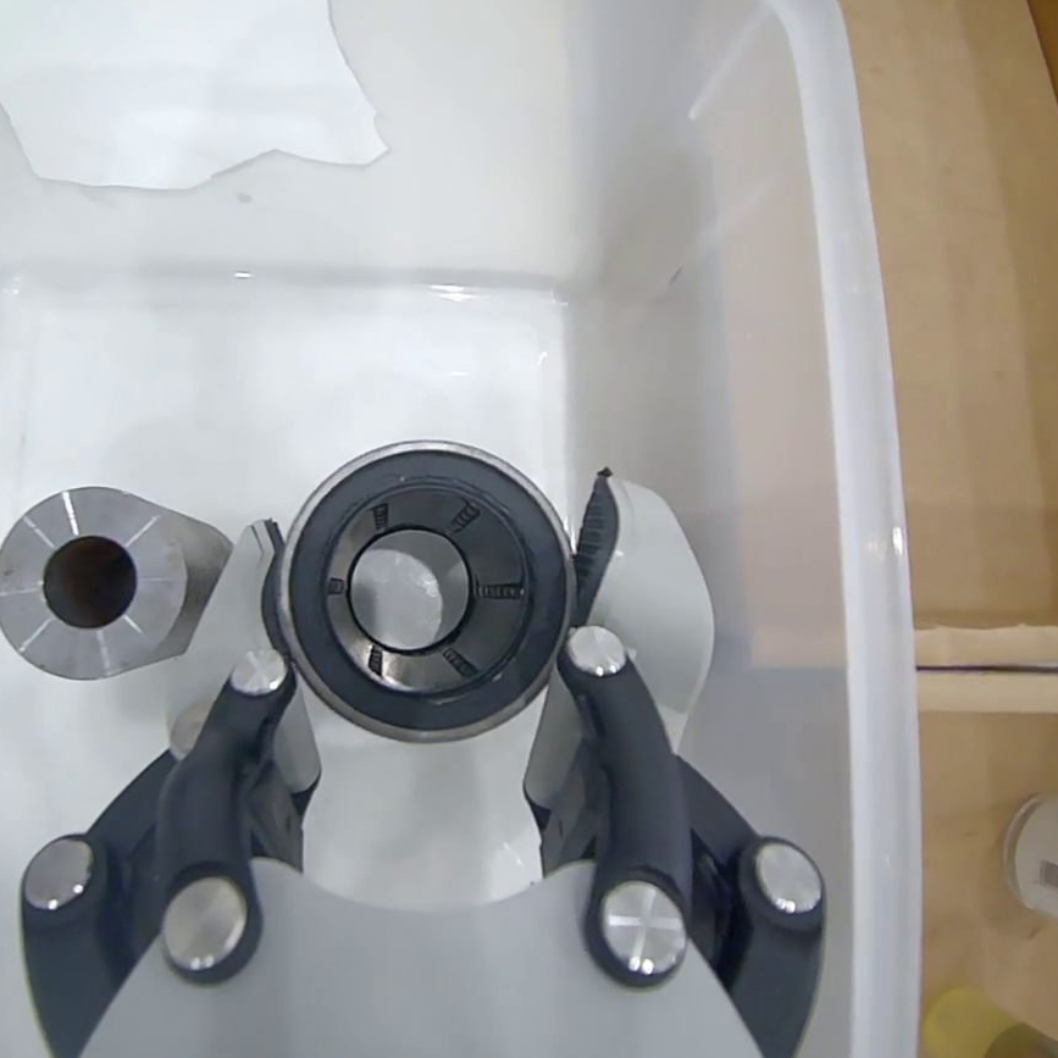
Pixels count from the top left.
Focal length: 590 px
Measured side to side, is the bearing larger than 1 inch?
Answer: yep
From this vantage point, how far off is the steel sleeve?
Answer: 4.6 inches
